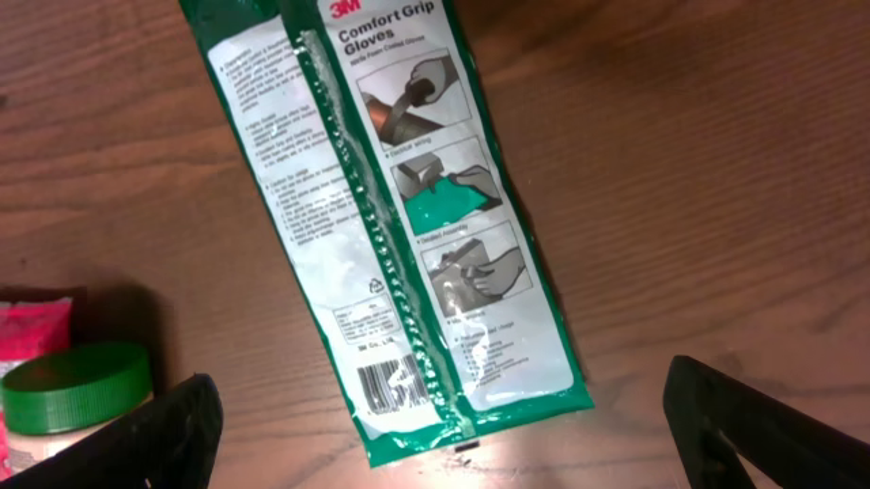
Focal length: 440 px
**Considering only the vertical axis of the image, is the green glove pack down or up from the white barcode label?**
up

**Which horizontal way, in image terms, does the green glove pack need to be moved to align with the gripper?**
right

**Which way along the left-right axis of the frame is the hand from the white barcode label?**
right

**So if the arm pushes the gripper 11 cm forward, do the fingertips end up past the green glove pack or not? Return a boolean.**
false

